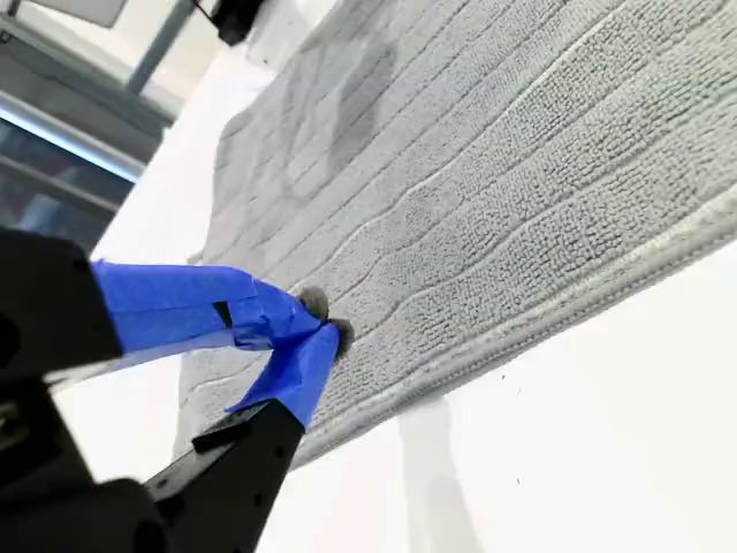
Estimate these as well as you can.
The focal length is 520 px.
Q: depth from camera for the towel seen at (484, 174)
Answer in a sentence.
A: Seen from the camera, the towel seen at (484, 174) lies at a depth of 16.4 cm.
